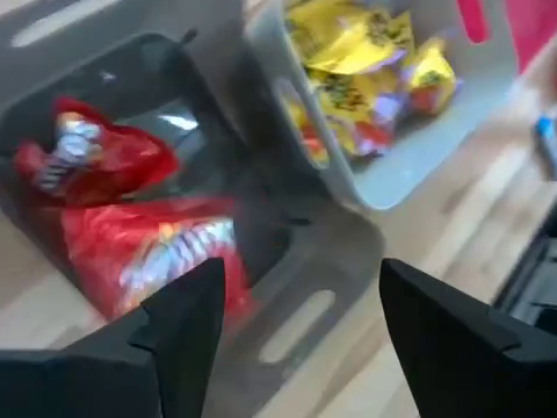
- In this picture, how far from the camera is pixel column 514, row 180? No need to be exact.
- 18 in.
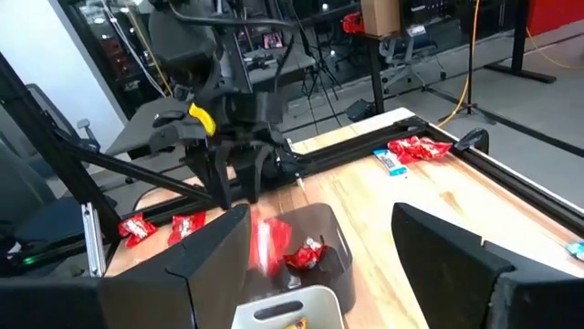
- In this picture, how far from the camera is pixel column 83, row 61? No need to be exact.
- 116 in.
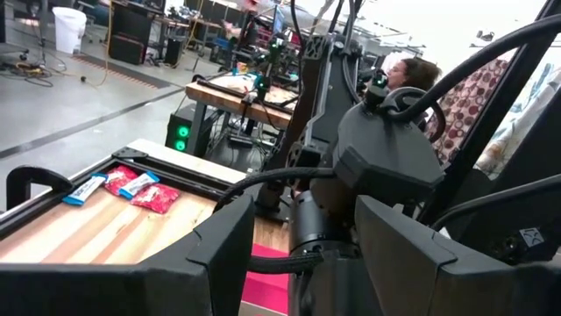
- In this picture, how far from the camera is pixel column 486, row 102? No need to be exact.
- 22 in.
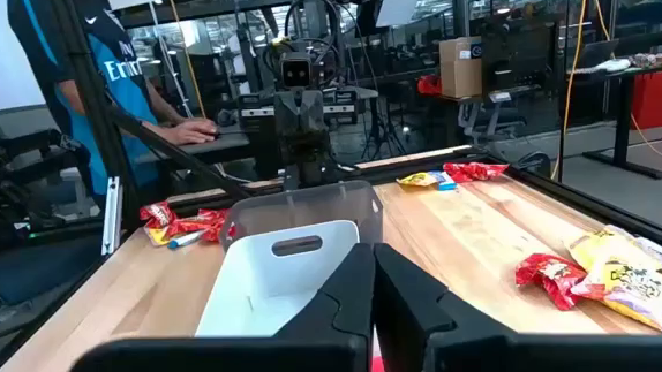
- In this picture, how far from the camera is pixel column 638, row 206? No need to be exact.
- 89 in.
